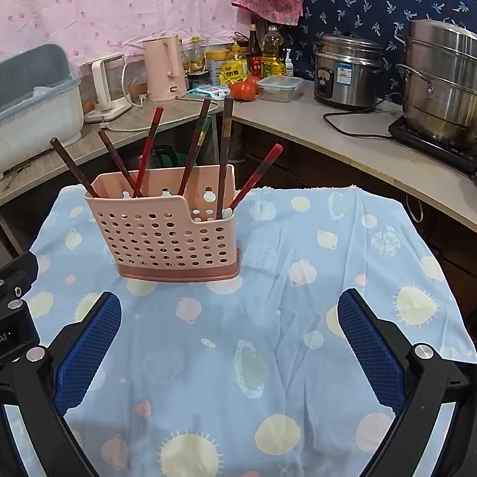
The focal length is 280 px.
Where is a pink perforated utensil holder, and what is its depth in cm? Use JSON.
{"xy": [155, 235], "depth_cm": 33.8}
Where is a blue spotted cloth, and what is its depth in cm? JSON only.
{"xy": [234, 387], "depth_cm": 26.6}
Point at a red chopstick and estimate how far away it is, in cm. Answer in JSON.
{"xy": [277, 148], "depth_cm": 24.9}
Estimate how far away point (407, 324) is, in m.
0.29
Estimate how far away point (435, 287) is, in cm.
31.5
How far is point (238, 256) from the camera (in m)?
0.41
